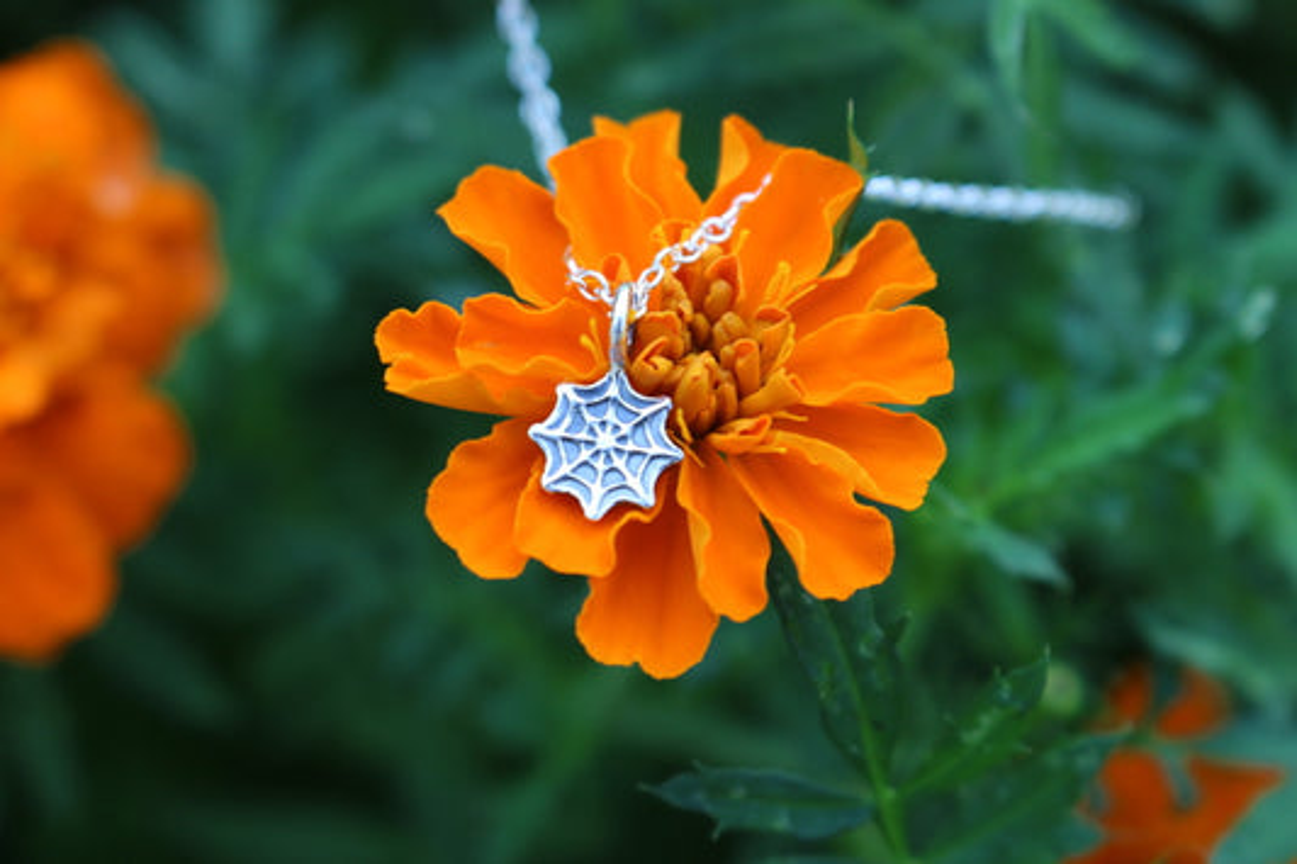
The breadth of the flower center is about 11 mm.
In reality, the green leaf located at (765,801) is 4 mm wide.
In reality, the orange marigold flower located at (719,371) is 38 mm wide.
